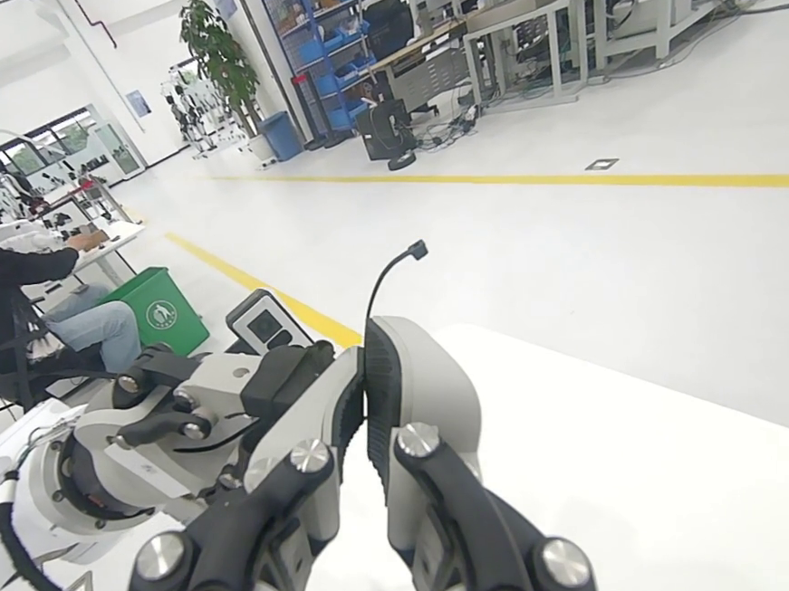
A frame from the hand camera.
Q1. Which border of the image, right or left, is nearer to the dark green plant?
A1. left

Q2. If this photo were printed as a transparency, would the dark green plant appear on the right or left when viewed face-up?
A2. left

